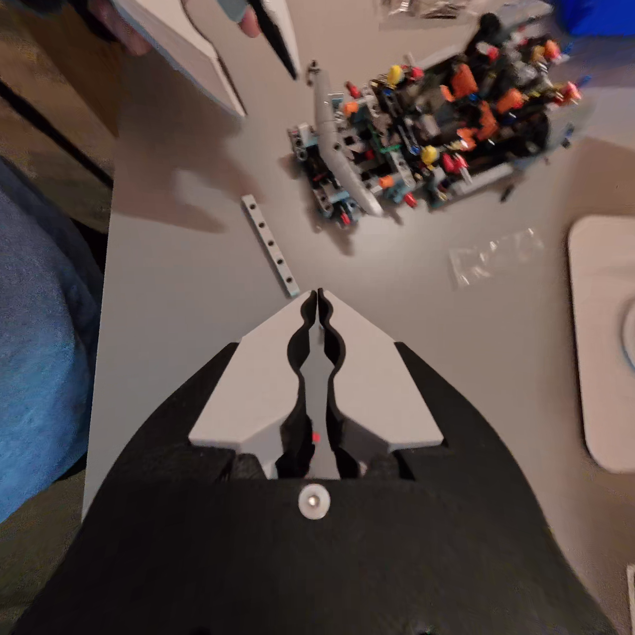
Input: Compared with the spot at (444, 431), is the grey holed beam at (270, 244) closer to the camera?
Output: No
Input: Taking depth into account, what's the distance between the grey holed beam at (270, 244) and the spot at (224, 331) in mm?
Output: 77 millimetres
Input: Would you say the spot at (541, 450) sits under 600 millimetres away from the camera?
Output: Yes
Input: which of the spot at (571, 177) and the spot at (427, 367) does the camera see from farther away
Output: The spot at (571, 177)
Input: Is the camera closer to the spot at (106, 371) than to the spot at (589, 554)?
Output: Yes
